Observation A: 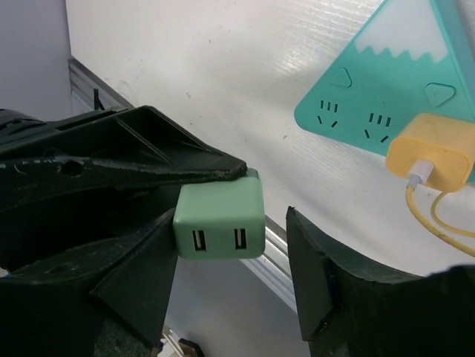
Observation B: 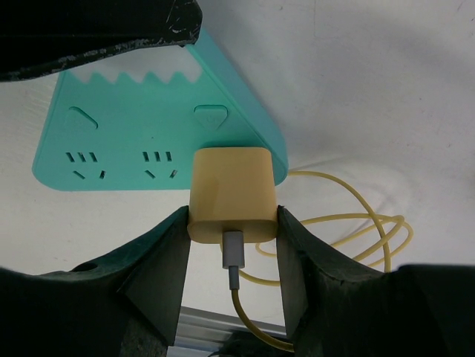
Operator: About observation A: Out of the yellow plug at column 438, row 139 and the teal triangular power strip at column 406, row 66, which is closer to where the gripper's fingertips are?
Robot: The yellow plug.
